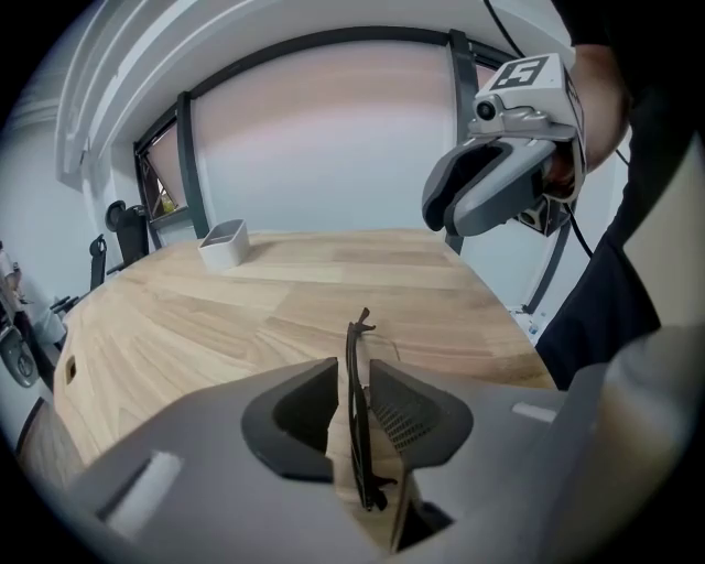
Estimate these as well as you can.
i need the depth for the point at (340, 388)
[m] 0.127
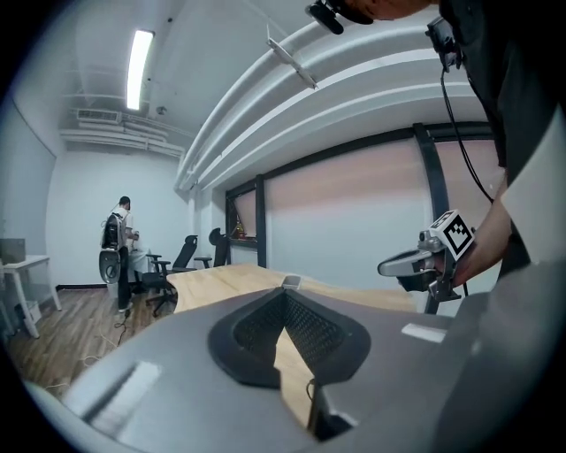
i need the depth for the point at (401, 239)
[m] 0.779
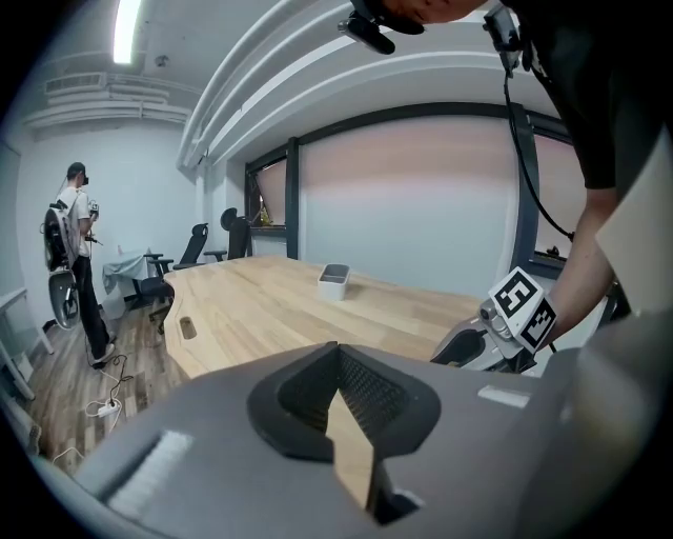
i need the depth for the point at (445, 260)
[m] 0.868
